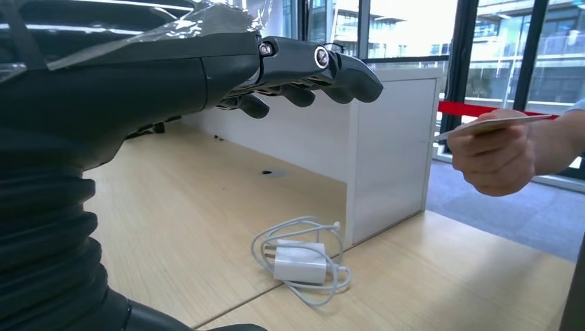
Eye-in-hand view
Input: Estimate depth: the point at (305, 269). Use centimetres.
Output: 34.0
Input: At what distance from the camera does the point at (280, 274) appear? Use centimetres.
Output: 34.1
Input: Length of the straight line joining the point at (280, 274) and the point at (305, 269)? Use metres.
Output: 0.029
